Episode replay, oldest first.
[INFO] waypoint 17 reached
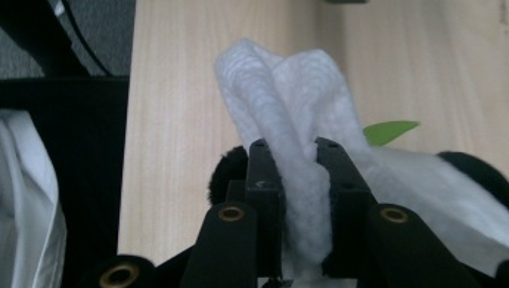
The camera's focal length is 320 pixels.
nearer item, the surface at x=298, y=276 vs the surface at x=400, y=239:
the surface at x=400, y=239
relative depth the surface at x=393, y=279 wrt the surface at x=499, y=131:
-154 millimeters
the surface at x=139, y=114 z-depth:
205 millimeters
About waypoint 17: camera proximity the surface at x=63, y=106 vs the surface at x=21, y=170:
the surface at x=21, y=170
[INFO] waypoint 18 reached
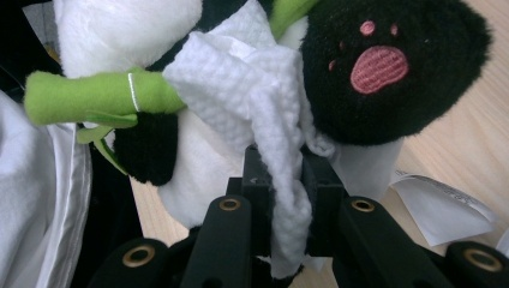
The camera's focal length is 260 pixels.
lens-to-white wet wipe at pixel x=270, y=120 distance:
84 millimeters
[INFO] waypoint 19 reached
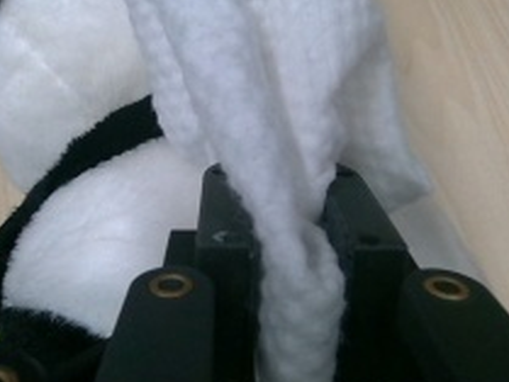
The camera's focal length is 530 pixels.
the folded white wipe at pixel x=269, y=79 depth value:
91 millimeters
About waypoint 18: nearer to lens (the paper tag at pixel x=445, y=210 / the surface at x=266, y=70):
the surface at x=266, y=70
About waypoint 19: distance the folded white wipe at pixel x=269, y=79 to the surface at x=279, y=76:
2 millimeters
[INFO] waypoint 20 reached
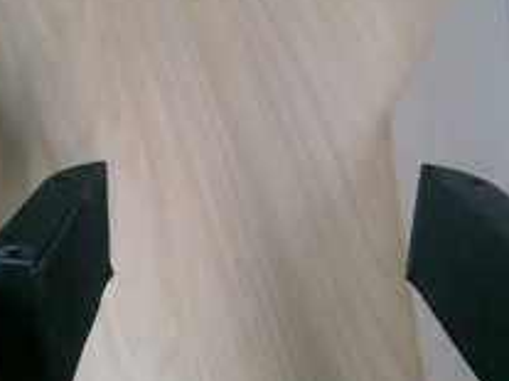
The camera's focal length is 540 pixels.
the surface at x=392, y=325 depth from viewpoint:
282 millimeters
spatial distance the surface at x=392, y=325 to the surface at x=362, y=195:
70 millimeters
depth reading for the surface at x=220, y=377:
266 millimeters
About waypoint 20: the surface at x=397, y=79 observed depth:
329 millimeters
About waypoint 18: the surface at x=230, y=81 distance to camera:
84 millimeters
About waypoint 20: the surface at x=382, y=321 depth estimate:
282 millimeters
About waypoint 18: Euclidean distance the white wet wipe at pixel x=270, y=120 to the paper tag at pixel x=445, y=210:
156 millimeters
